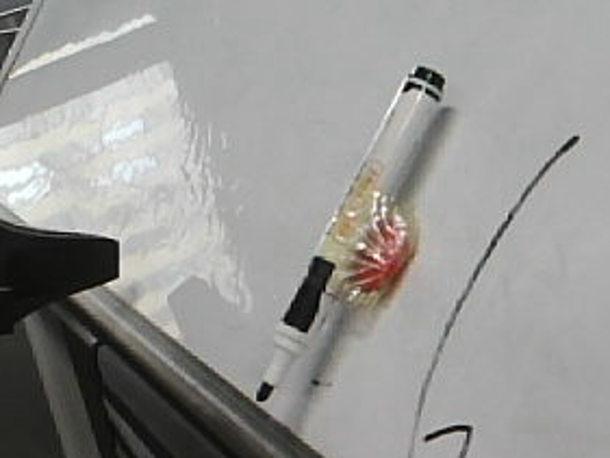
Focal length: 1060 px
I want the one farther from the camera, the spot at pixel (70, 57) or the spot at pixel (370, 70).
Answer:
the spot at pixel (70, 57)
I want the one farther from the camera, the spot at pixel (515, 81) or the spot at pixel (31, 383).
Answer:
the spot at pixel (31, 383)
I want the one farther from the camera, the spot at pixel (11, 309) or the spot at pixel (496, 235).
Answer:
the spot at pixel (11, 309)
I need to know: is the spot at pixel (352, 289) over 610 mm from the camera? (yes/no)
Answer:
no
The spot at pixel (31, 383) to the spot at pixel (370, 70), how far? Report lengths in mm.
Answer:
approximately 728 mm
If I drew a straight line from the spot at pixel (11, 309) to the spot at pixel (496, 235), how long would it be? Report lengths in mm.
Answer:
approximately 232 mm
